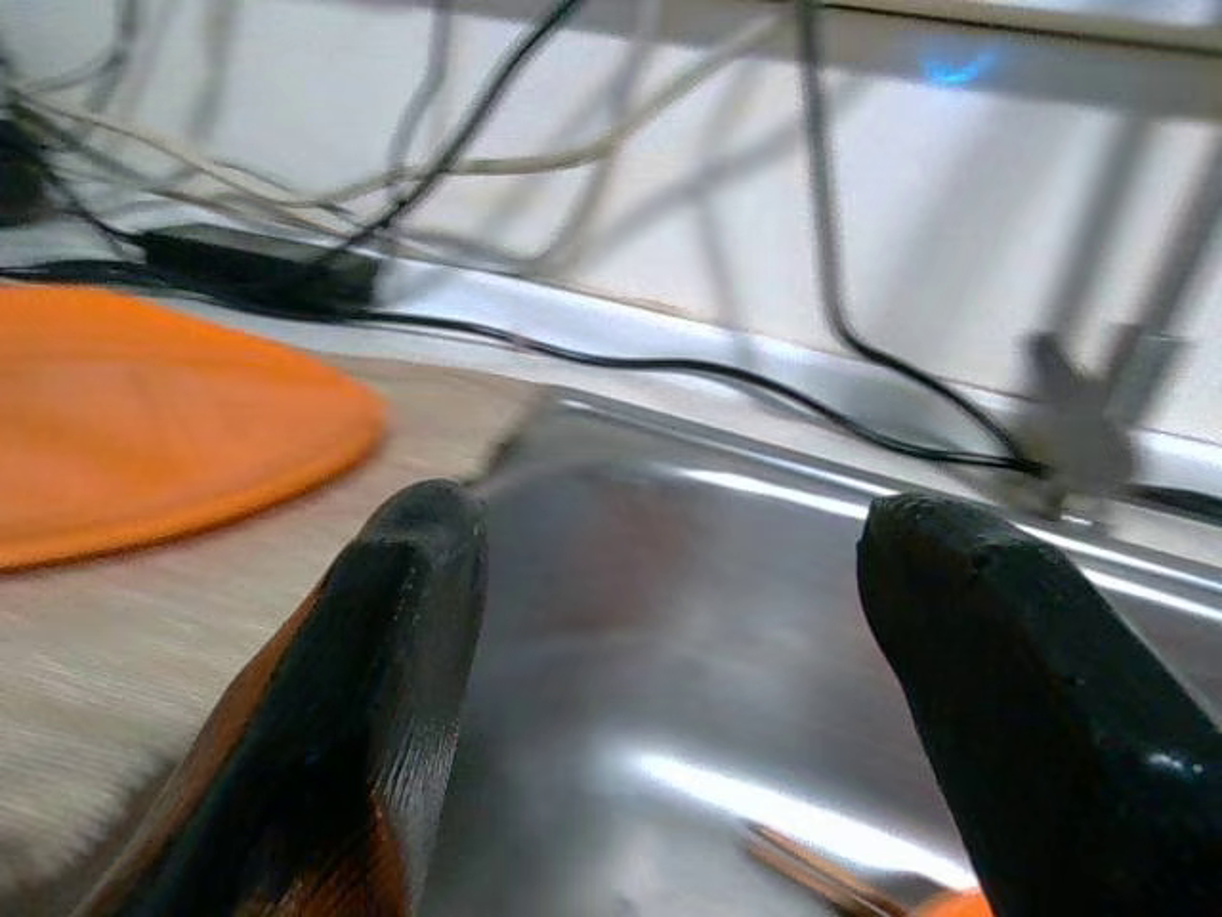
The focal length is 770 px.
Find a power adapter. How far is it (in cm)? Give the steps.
Pixel: (270, 268)
Edge pixels: (140, 245), (373, 291)
Size in pixels = √((373 − 140)² + (291 − 245)²) = 237 px
True size ≈ 14.7 cm
Distance from the camera = focal length × true size ÷ size in pixels = 770 × 14.7 ÷ 237 = 47.8 cm
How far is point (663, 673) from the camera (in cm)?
37.0
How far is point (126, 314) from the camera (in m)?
0.353
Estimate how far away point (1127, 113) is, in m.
0.349
